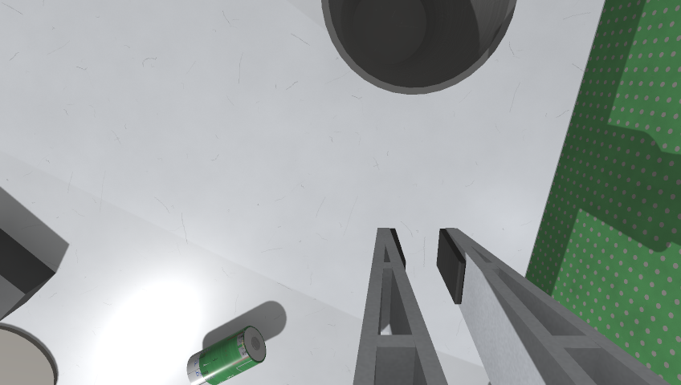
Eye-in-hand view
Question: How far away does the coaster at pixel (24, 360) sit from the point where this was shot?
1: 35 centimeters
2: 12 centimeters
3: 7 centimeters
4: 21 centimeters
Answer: 1

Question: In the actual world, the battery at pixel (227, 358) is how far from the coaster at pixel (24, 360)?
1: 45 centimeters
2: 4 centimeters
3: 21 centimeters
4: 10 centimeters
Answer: 3

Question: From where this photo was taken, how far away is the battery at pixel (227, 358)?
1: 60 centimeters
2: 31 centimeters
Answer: 2

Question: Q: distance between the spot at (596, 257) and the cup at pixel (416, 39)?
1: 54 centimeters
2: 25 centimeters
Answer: 1

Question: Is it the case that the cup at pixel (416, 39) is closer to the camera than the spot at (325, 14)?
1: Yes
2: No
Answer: 2

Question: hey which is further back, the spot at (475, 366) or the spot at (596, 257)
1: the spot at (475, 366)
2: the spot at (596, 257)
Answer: 2

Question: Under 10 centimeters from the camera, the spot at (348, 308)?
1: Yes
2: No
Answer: 2

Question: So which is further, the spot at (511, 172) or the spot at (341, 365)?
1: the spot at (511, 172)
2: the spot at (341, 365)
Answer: 2

